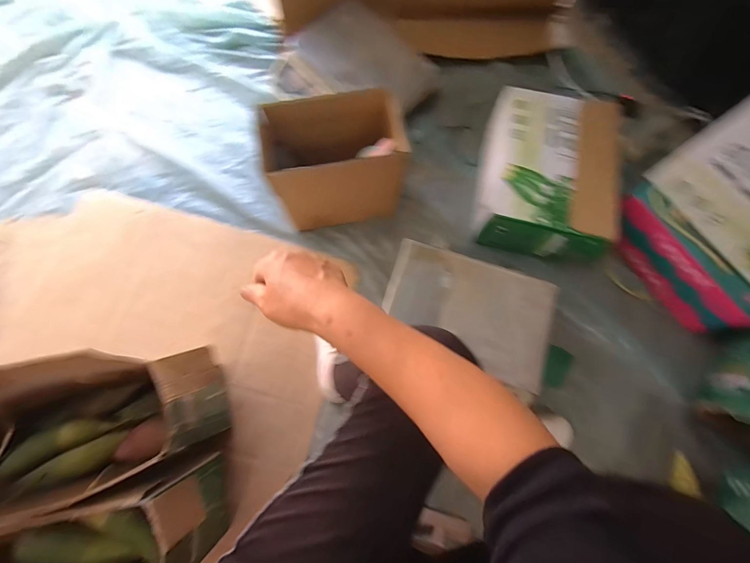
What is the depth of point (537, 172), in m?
0.72
